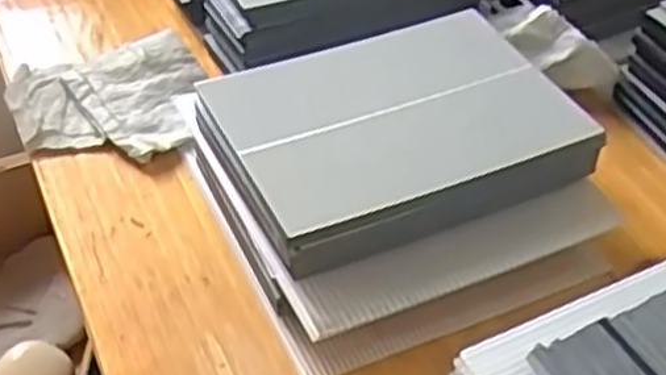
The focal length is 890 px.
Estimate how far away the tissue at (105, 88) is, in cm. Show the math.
Edges: (15, 123), (205, 75)
Real span ≈ 10.5 cm
Span in pixels = √((205 - 15)² + (123 - 75)²) = 196 px
Distance from the camera = focal length · real span / span in pixels = 890 · 10.5 / 196 = 47.7 cm
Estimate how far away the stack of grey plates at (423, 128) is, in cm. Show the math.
Edges: (243, 201), (565, 94)
Real span ≈ 15.5 cm
Span in pixels = √((565 - 243)² + (201 - 94)²) = 339 px
Distance from the camera = focal length · real span / span in pixels = 890 · 15.5 / 339 = 40.7 cm
